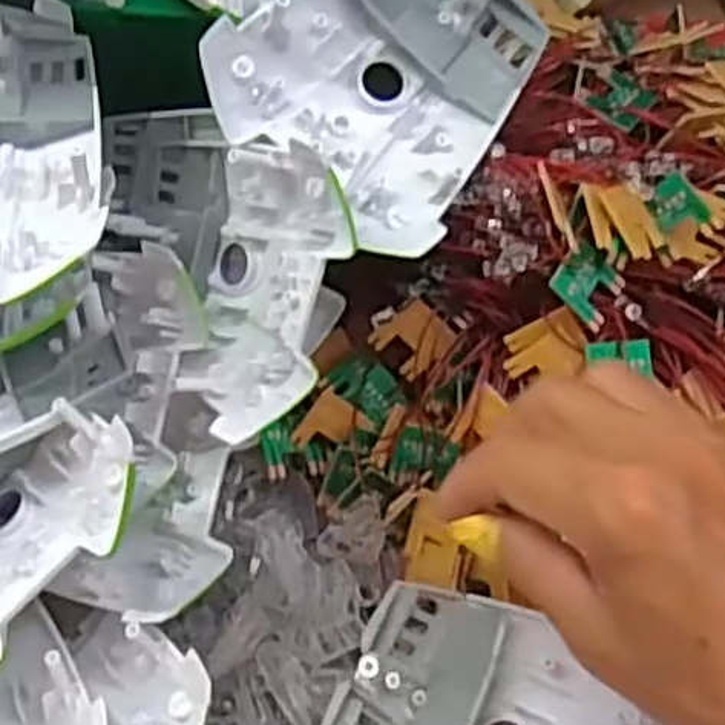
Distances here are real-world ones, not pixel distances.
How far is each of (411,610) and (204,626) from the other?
3.10 inches

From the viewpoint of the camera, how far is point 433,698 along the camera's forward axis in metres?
0.346

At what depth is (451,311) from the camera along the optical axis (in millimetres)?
380

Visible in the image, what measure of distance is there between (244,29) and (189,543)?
0.183m

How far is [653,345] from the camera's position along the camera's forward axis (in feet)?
1.209

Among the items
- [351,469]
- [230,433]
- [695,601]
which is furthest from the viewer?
[351,469]

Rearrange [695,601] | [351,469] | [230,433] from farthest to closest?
1. [351,469]
2. [230,433]
3. [695,601]

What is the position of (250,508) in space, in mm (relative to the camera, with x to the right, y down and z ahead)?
(-43, 56, 387)

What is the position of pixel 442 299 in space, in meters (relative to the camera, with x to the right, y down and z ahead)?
(0.030, -0.024, 0.380)

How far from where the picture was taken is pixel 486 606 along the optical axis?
0.354m

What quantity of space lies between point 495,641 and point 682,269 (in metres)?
0.148

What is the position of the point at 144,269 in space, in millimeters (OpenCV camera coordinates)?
(-81, -35, 366)

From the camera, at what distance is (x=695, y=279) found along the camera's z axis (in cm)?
36.5

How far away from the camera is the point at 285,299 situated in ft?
1.113

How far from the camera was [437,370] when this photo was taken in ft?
1.241

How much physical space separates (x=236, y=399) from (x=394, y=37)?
0.465ft

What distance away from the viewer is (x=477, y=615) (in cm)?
35.3

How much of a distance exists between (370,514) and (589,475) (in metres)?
0.129

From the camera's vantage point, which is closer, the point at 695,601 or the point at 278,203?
the point at 695,601

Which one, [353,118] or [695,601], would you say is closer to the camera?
[695,601]

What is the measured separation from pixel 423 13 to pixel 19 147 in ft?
0.496

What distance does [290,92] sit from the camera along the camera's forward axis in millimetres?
351
